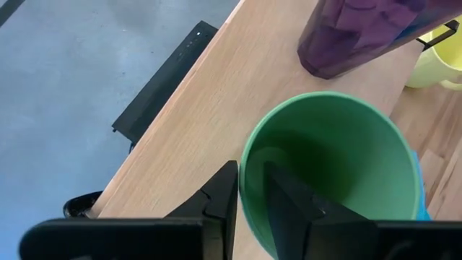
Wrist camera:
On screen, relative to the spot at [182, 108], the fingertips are lower.
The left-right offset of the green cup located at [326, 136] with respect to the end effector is 4.6 cm right.
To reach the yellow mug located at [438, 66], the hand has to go right.
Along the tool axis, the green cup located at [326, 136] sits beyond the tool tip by 3.4 cm.
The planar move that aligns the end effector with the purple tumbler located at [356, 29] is 7.6 cm right and 6.8 cm up.
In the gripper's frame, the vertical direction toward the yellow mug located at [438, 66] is up.
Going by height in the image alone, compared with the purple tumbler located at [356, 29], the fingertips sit lower.
